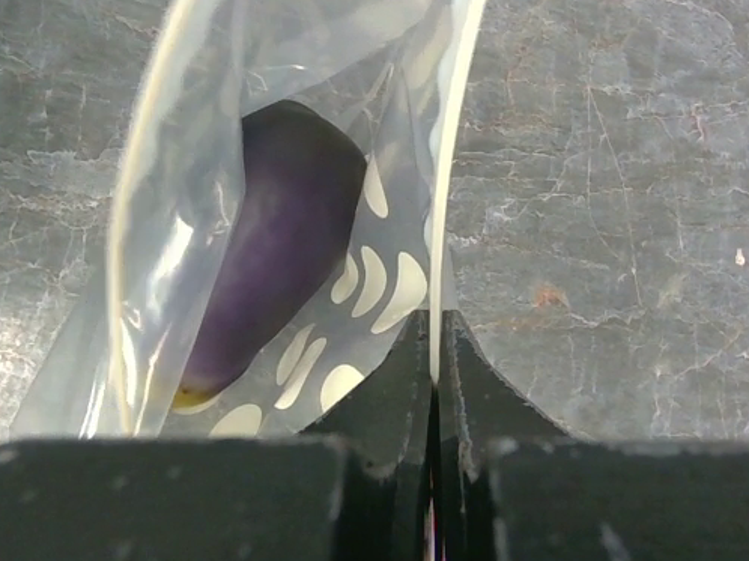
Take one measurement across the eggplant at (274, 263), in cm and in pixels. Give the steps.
Real size ≈ 11.1 cm
Opposite edges: (250, 365), (312, 112)
Size in pixels = √((312 − 250)² + (365 − 112)²) = 260 px
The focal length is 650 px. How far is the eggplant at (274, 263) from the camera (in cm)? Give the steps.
Distance from the camera = focal length × real size ÷ size in pixels = 650 × 11.1 ÷ 260 = 27.8 cm
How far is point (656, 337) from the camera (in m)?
0.37
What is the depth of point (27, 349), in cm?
29.4
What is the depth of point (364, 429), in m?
0.08
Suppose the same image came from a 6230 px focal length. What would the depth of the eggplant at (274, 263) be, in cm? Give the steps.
Distance from the camera = focal length × real size ÷ size in pixels = 6230 × 11.1 ÷ 260 = 266.0 cm
